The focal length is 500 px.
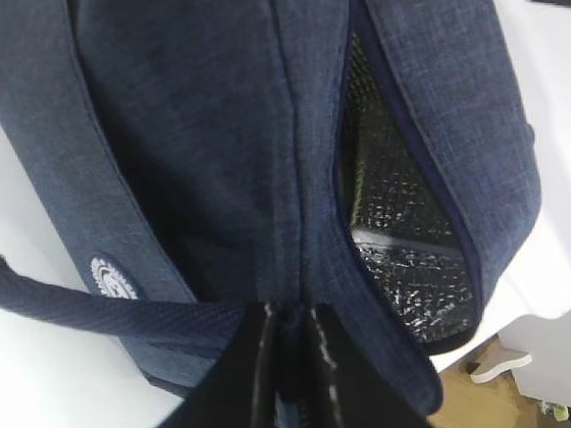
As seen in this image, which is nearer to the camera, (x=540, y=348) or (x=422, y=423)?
(x=422, y=423)

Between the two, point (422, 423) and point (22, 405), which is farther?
point (22, 405)

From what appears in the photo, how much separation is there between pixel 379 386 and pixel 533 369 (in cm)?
113.8

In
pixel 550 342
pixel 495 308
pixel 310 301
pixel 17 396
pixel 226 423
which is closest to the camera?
pixel 226 423

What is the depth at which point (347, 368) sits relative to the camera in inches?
3.45

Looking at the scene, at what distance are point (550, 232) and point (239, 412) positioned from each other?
45.8cm

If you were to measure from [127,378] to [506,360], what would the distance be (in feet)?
3.221

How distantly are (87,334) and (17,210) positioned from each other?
0.073m

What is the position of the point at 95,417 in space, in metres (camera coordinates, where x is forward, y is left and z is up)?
(0.267, 0.100, -0.107)

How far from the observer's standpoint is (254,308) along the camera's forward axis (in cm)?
11.2

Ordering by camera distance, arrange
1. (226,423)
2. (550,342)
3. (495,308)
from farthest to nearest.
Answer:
(550,342), (495,308), (226,423)

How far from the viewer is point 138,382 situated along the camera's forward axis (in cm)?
27.8

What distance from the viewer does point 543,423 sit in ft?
3.876

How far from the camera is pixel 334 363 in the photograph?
89 mm

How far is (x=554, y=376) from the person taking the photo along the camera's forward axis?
1031 millimetres

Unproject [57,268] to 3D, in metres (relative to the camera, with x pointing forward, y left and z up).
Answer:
(0.260, 0.118, -0.028)

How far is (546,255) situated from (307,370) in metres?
0.427

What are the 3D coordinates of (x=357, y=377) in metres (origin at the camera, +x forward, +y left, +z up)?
(0.085, -0.012, -0.028)

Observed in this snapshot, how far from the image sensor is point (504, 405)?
3.727 ft

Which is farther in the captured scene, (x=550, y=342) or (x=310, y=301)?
(x=550, y=342)

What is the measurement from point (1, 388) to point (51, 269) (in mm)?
61

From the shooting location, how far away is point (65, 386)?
0.853 feet

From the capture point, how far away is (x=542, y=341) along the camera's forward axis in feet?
3.327
